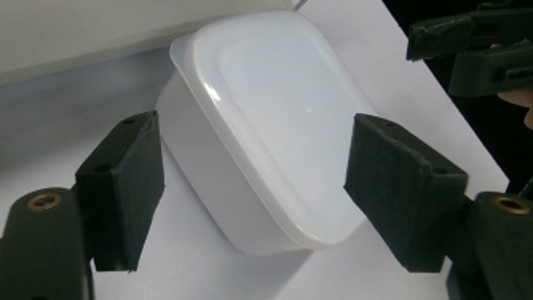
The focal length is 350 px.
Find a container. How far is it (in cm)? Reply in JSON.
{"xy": [270, 123], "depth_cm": 16.6}
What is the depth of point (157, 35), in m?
0.215
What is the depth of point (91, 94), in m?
0.192
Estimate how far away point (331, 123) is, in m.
0.193
